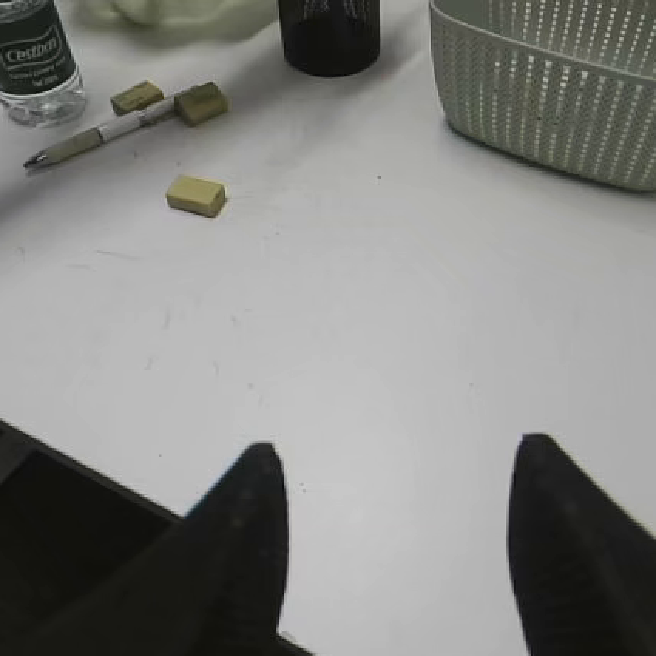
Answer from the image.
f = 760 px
1. To keep clear of the eraser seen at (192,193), should the operator jog the gripper to the left or right, as seen in the camera image?
[A] right
[B] left
A
2. Would you disagree or agree that, from the camera's view, the eraser is not on the gripper's right?
[A] agree
[B] disagree
A
